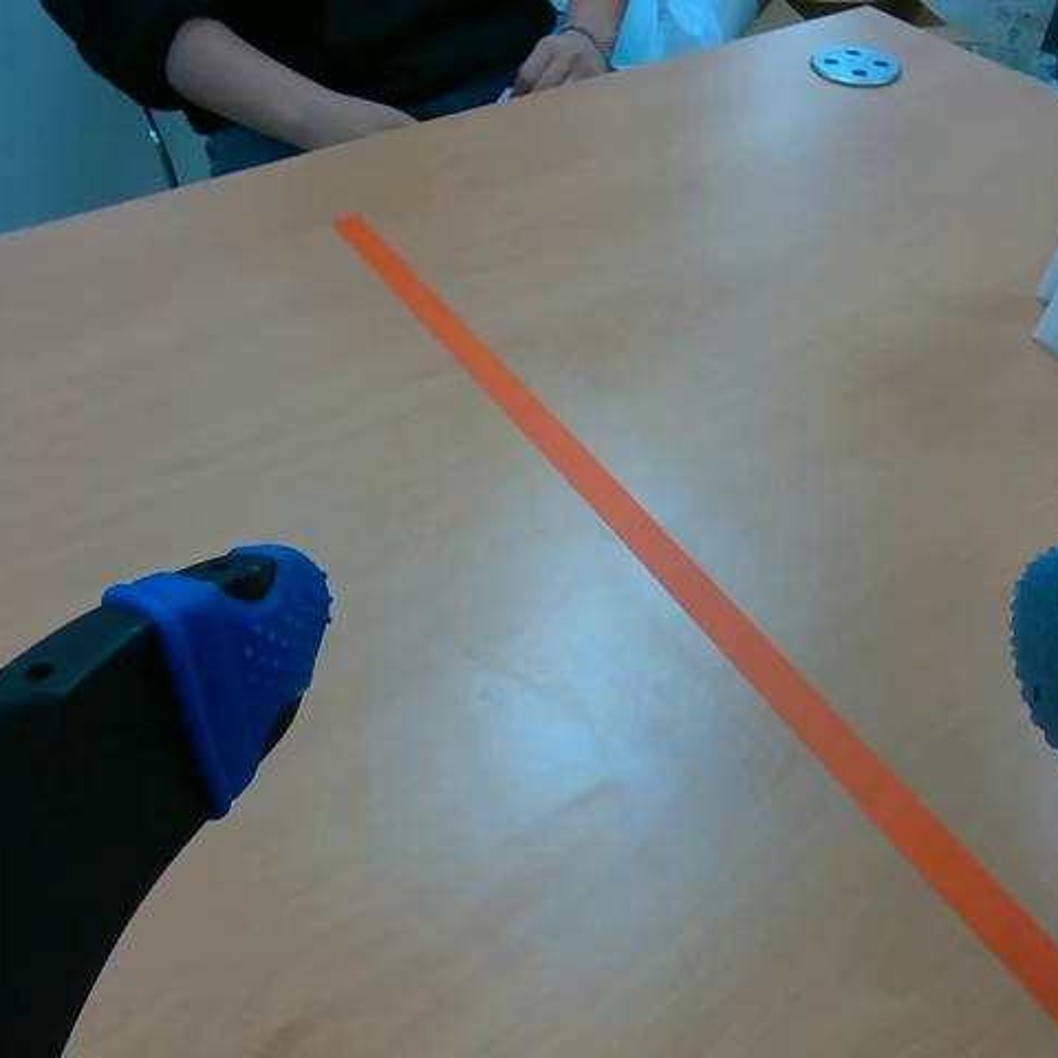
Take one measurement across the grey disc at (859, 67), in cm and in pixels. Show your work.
Real size ≈ 7.9 cm
Endpoints: (812, 67), (900, 67)
Apparent size = 900 - 812 = 88 px
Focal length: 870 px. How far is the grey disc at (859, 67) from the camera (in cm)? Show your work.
Distance from the camera = focal length · real size / apparent size = 870 · 7.9 / 88 = 78.1 cm
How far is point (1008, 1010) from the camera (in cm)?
27.8
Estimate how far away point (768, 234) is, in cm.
56.9
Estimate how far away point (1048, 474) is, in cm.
43.6
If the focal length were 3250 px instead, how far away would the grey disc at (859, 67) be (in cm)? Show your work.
Distance from the camera = focal length · real size / apparent size = 3250 · 7.9 / 88 = 291.8 cm
